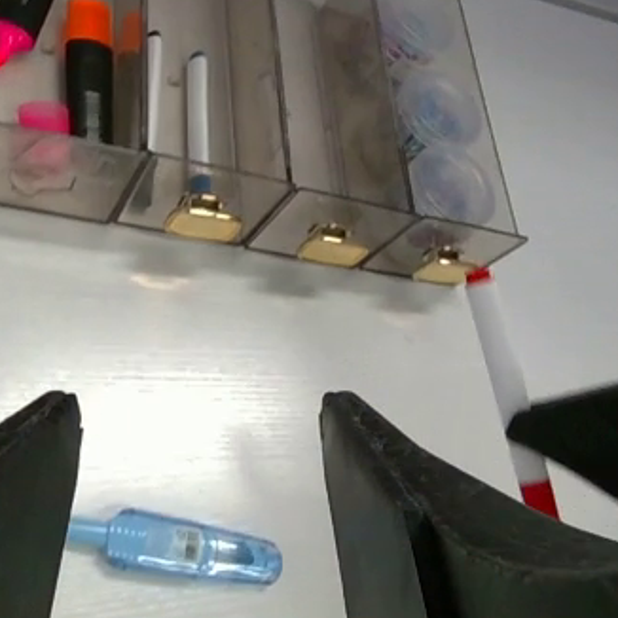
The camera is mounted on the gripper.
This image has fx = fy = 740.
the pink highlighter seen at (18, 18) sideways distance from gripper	Left 108 mm
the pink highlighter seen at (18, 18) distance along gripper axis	306 mm
